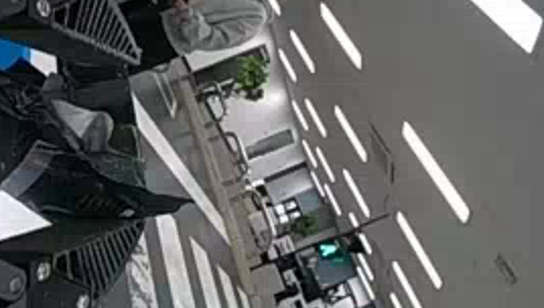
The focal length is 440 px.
The packet at (39, 132) appears at a camera distance of 0.25 meters.
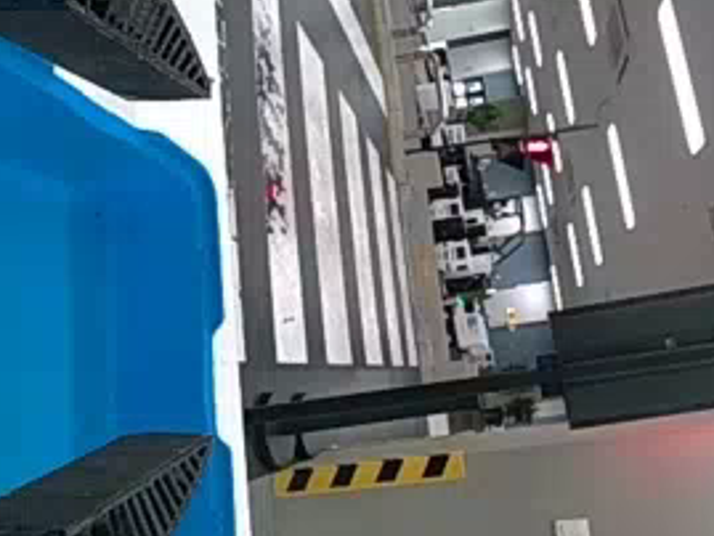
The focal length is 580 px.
The blue bin at (22, 279) appears at a camera distance of 0.37 meters.
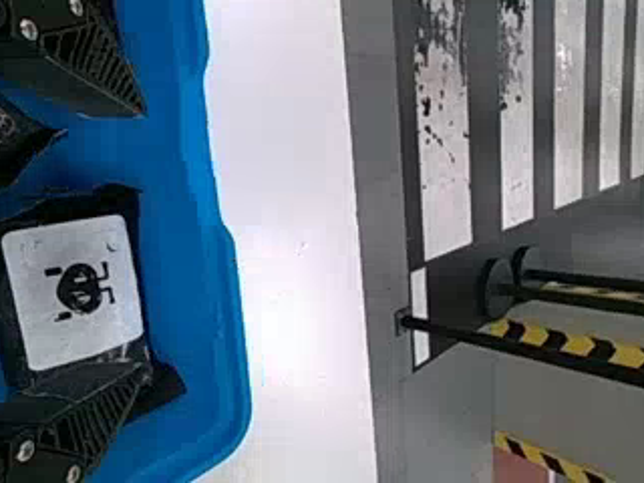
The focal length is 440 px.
The bin at (224, 302) appears at a camera distance of 0.22 meters.
